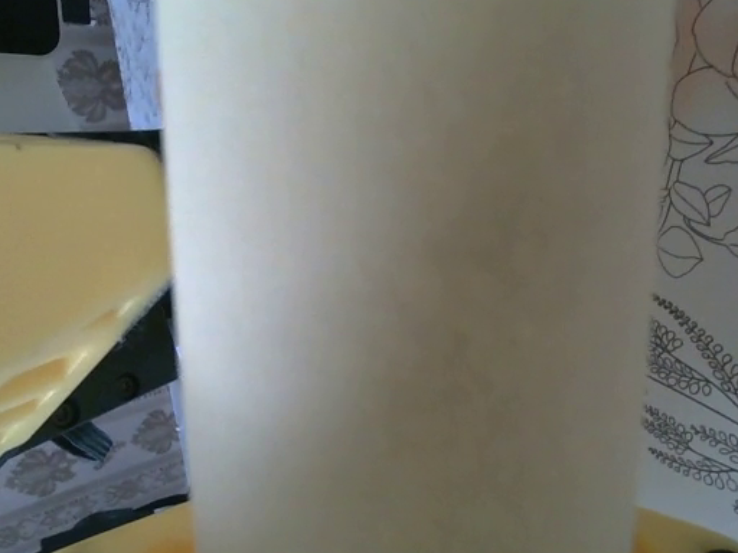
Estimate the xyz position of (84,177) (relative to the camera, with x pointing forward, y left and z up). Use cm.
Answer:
(6.5, 3.3, 1.1)

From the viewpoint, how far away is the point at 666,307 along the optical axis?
0.109 meters

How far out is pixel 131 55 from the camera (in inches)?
17.98

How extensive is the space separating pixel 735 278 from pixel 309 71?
0.292 ft

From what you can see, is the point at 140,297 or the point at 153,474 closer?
the point at 140,297

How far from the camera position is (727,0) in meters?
0.088

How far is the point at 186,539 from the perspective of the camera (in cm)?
6.8

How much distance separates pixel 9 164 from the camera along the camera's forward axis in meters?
0.062

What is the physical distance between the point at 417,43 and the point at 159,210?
0.040 metres

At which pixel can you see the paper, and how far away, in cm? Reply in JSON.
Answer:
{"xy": [417, 293], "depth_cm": 4.6}

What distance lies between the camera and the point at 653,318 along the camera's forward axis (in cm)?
11.3

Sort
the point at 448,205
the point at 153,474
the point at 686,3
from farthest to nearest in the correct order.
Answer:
the point at 153,474 → the point at 686,3 → the point at 448,205

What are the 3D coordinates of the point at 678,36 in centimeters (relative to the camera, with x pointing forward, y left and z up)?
(9.6, -5.4, 4.2)

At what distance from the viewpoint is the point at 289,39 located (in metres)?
0.043

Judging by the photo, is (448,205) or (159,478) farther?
(159,478)

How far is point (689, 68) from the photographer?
0.312ft
